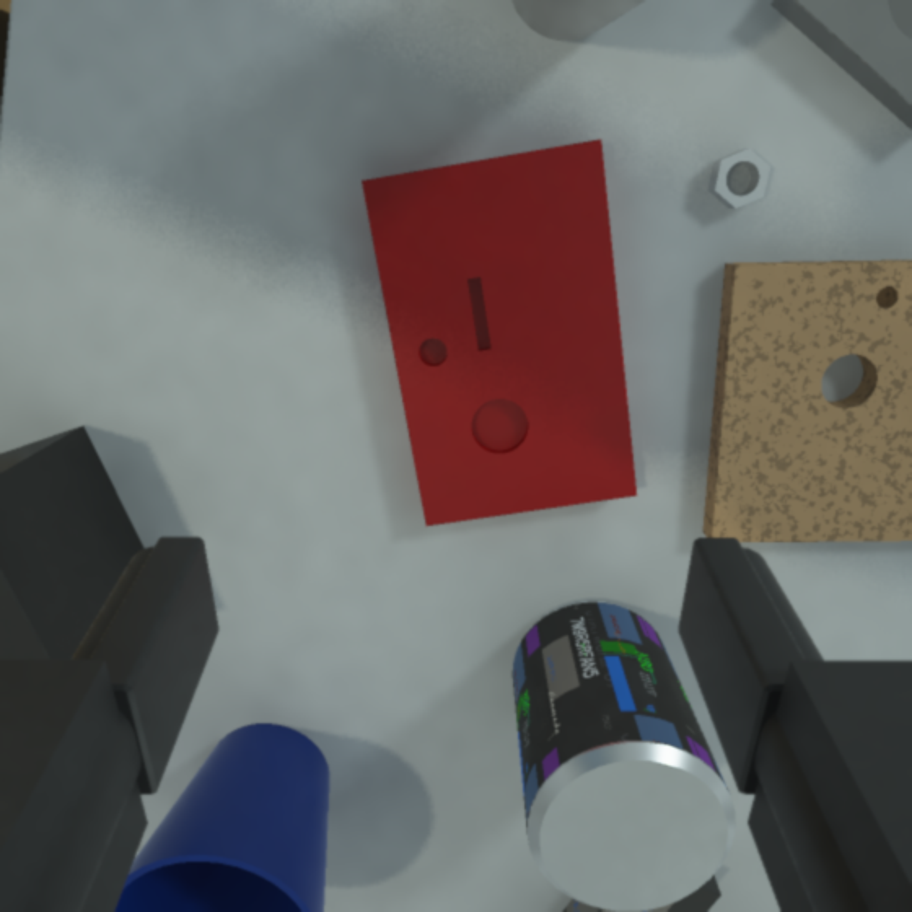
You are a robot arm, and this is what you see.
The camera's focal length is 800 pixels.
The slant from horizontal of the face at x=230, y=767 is 82 degrees.
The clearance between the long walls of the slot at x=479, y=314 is 5 mm.
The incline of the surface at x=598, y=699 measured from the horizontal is 90 degrees.
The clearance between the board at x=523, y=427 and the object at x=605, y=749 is 53 mm.
